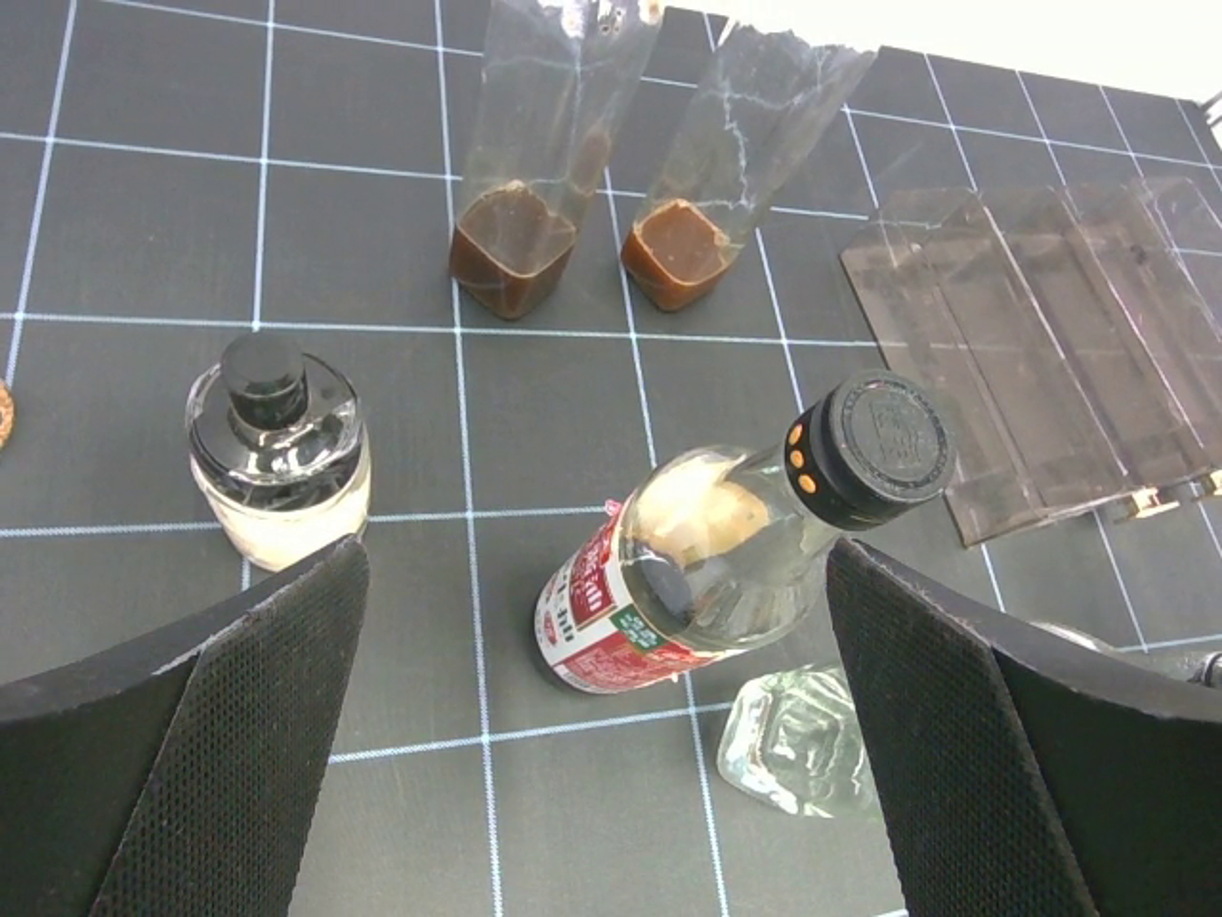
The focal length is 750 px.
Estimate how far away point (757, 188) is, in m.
0.39
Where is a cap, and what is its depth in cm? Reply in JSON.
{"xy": [871, 449], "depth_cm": 15.5}
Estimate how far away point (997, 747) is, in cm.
8.7
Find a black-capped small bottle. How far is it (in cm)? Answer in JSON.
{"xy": [277, 438], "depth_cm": 25.0}
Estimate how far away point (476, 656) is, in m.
0.36
